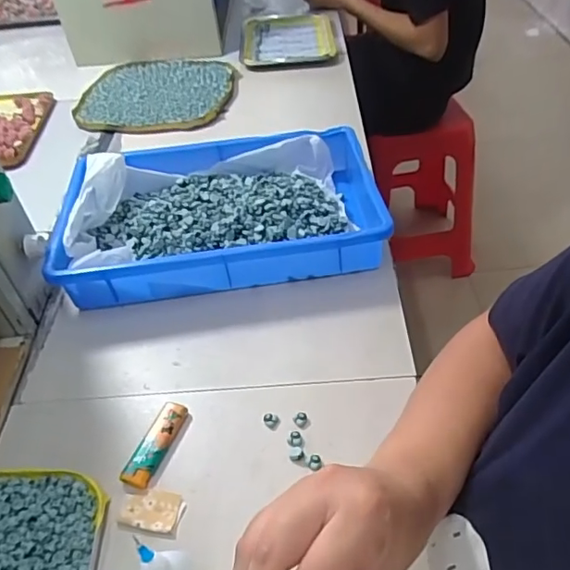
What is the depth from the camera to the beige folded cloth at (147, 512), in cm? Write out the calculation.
Edges: (124, 503), (181, 518)
True span across the view ≈ 4.6 cm
Span in the image = √((181 − 124)² + (518 − 503)²) = 59 px
Focal length ≈ 540 px
Depth = focal length × true span ÷ span in the image = 540 × 4.6 ÷ 59 = 42.1 cm
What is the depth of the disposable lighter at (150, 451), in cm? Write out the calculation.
Edges: (179, 403), (130, 486)
True span across the view ≈ 8.2 cm
Span in the image = √((179 − 130)² + (486 − 403)²) = 96 px
Depth = focal length × true span ÷ span in the image = 540 × 8.2 ÷ 96 = 46.1 cm
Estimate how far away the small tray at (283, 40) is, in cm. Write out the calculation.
Edges: (241, 44), (336, 36)
True span across the view ≈ 19.4 cm
Span in the image = √((336 − 241)² + (44 − 36)²) = 95 px
Depth = focal length × true span ÷ span in the image = 540 × 19.4 ÷ 95 = 110.3 cm
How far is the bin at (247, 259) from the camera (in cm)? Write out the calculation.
Edges: (44, 255), (390, 213)
True span across the view ≈ 41.7 cm
Span in the image = √((390 − 44)² + (255 − 213)²) = 349 px
Depth = focal length × true span ÷ span in the image = 540 × 41.7 ÷ 349 = 64.5 cm
